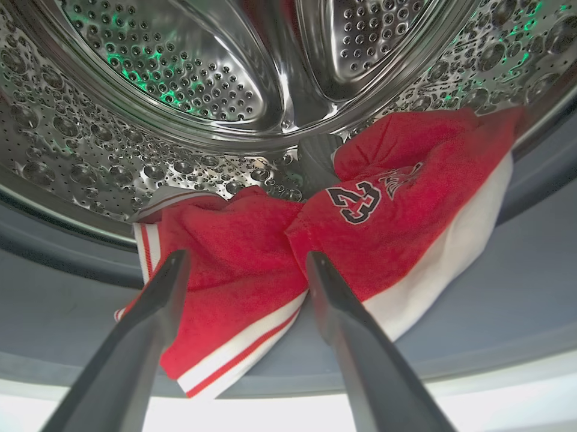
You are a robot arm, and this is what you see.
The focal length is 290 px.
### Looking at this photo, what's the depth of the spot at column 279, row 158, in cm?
Its depth is about 41.4 centimeters.

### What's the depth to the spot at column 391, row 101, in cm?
Looks like 38.1 centimeters.

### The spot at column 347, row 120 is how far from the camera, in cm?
40.8 centimeters from the camera.

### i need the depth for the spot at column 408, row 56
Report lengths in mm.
Roughly 364 millimeters.

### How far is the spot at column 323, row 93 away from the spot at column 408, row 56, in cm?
It comes to 10.5 centimeters.

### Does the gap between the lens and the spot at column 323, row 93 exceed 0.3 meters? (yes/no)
Yes

